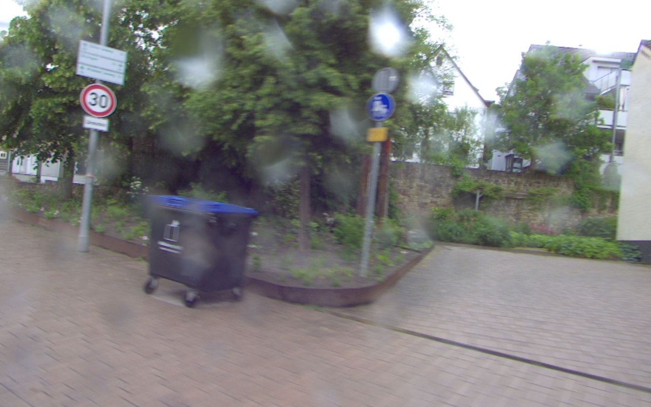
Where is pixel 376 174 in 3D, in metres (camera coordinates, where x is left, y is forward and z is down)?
(-2.25, 20.14, -1.23)

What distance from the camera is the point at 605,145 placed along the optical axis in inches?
1099

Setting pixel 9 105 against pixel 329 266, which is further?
pixel 9 105

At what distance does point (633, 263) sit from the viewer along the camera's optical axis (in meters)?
15.0

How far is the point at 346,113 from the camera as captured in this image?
7062 millimetres

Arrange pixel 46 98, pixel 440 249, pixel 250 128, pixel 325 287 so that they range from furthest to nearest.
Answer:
pixel 440 249
pixel 46 98
pixel 250 128
pixel 325 287

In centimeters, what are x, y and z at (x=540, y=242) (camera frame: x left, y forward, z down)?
(-1047, 2237, 184)

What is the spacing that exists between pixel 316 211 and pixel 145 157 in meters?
7.45

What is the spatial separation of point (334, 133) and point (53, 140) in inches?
445

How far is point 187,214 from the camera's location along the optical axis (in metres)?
5.59

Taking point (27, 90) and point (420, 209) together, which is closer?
point (27, 90)

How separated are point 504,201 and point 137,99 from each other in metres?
18.5

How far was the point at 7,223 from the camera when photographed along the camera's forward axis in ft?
35.9

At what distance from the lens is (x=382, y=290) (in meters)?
7.24

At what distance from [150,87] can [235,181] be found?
845 cm

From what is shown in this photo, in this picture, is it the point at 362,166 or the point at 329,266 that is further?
the point at 362,166

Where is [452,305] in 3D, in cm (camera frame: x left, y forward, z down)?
(-196, 703, 152)

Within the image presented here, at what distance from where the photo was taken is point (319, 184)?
70.8 feet

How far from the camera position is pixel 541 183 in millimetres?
29460

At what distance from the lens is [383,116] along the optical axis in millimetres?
6993

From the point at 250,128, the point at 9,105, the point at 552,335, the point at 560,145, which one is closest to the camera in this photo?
the point at 552,335

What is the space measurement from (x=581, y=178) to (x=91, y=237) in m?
29.6

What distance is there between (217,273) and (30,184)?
1854 centimetres
